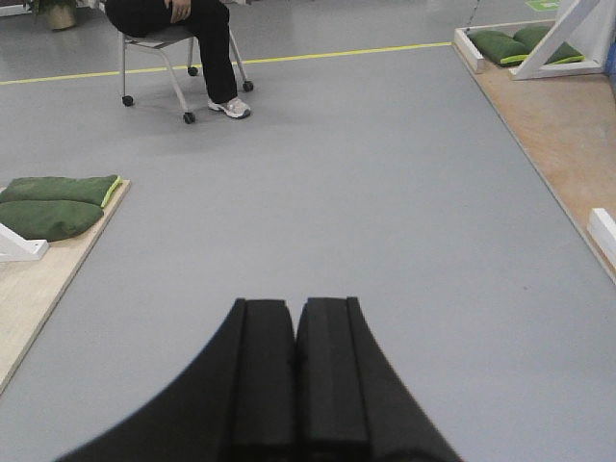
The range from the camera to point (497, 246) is 1422 millimeters.
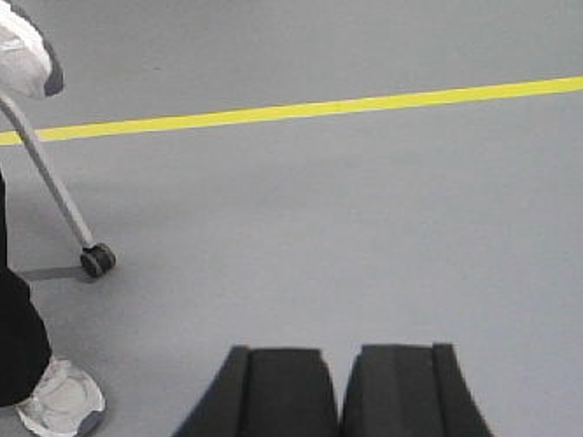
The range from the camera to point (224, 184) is 1747 millimeters.
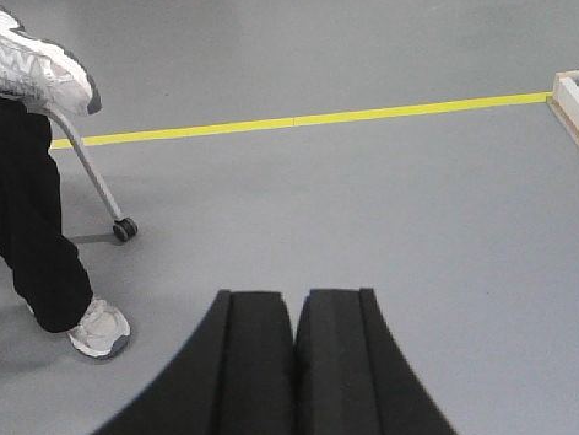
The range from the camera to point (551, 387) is 1097 millimeters.
